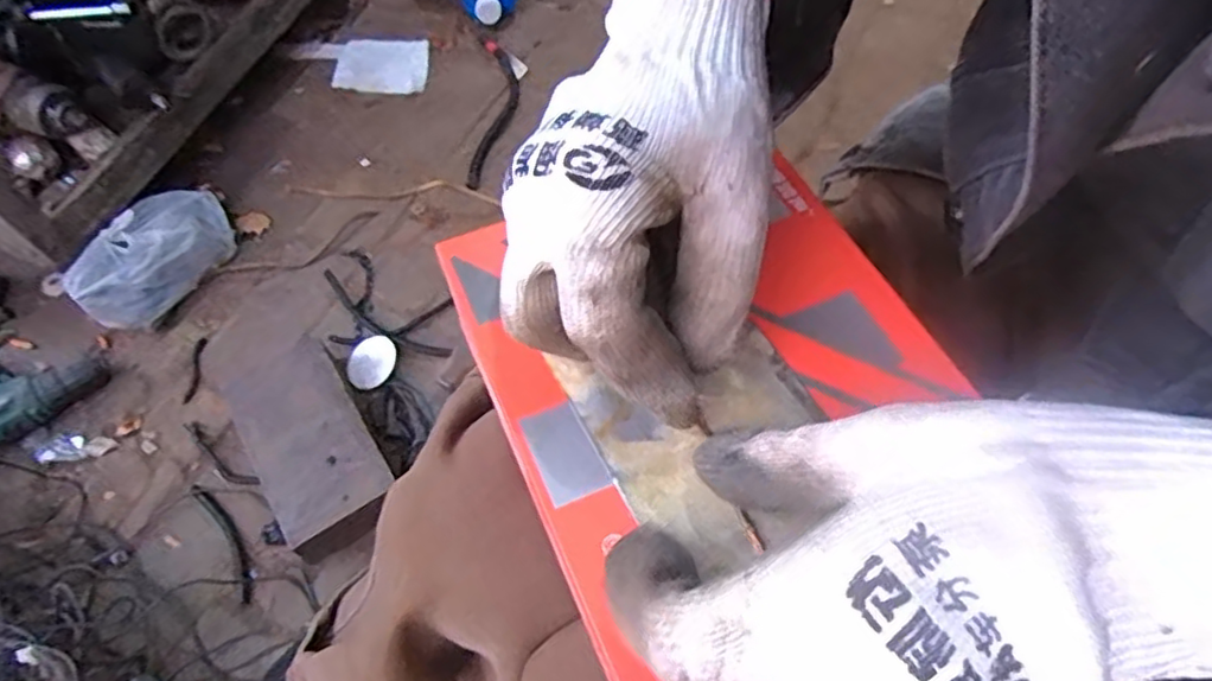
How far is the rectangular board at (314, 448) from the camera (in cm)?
80.0
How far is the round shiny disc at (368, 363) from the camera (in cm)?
86.7
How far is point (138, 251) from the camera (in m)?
0.852
